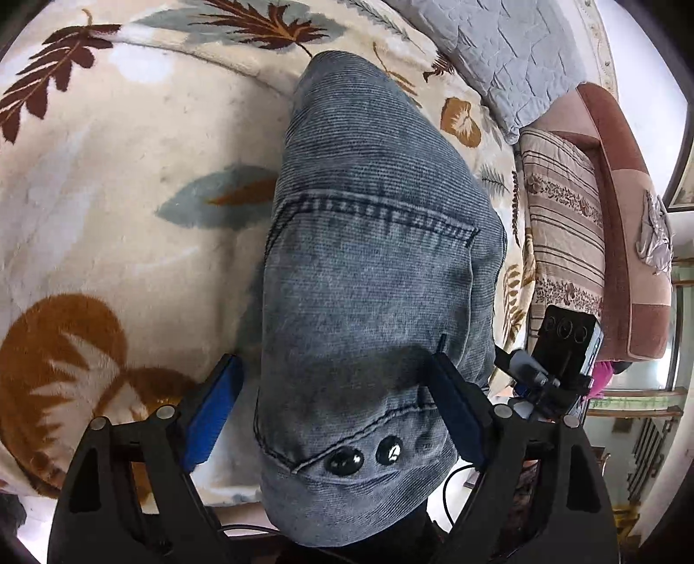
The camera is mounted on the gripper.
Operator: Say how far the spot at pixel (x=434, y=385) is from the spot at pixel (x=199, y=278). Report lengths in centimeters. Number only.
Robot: 10.9
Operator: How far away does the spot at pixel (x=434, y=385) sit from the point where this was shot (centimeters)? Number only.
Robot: 9.9
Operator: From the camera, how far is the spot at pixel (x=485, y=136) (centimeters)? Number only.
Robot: 39.4
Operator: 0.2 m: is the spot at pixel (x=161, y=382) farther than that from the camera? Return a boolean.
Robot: false
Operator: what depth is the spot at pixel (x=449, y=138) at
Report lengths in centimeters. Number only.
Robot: 28.4
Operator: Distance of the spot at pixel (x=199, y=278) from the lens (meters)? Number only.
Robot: 0.105
